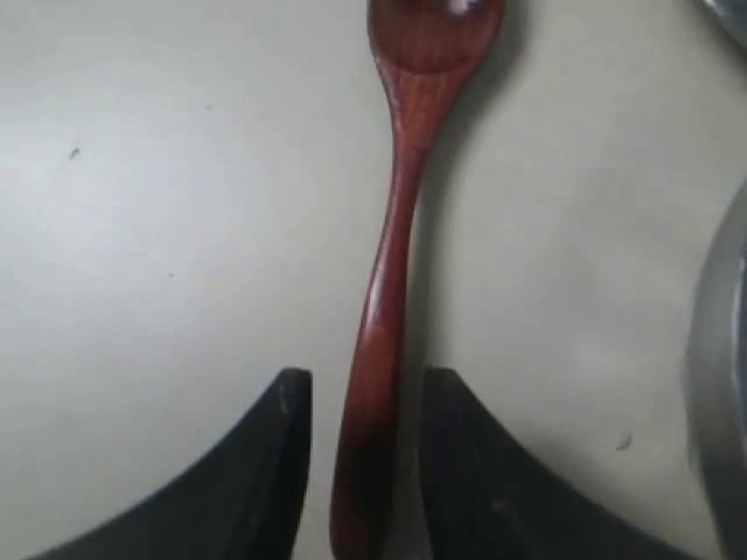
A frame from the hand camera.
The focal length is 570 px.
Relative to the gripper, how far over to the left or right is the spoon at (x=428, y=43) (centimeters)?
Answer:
right: 1.7 centimeters
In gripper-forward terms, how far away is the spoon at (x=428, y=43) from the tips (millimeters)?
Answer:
73 millimeters
